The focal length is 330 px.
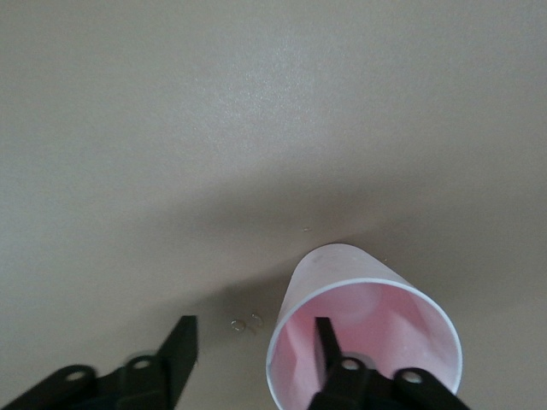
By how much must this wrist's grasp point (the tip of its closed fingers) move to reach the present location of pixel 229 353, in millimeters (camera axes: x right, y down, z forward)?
(-20, 33, 53)

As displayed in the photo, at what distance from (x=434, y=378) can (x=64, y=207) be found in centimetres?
21.3

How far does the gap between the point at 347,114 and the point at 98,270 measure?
0.594 feet

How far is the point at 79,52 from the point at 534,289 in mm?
311

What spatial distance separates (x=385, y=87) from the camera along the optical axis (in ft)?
0.62

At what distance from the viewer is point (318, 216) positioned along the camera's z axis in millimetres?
202

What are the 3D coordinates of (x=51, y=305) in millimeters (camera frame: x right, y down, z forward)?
(-146, 63, 213)

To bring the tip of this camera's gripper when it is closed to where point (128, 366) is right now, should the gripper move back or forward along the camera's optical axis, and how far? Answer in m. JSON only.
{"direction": "back", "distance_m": 0.051}

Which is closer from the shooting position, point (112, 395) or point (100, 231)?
point (112, 395)

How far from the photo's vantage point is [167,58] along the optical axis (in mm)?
188

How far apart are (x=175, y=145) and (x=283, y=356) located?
13.0 centimetres

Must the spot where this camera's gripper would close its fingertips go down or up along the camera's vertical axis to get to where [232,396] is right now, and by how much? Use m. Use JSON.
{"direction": "down", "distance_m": 0.065}

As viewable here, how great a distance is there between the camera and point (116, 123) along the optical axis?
0.637ft

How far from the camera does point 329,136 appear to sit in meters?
0.19

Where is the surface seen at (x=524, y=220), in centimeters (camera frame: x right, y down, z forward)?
(15.2, 0.7, 20.1)

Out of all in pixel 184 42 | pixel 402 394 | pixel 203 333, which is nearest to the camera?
pixel 402 394

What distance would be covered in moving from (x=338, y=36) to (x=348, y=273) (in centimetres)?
13.4

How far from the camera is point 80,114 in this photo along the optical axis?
0.19m

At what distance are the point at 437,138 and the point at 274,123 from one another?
9.6 centimetres

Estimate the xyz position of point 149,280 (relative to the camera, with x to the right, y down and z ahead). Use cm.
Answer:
(-8.1, 4.6, 21.0)

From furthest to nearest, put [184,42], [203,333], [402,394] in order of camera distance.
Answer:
1. [203,333]
2. [184,42]
3. [402,394]

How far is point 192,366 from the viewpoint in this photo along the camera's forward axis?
154 mm

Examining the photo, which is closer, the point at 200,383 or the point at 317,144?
the point at 317,144

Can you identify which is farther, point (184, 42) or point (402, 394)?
point (184, 42)

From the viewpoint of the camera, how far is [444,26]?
0.603ft

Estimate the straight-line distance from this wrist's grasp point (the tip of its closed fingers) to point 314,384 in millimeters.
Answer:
36

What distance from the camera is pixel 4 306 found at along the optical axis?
0.701 ft
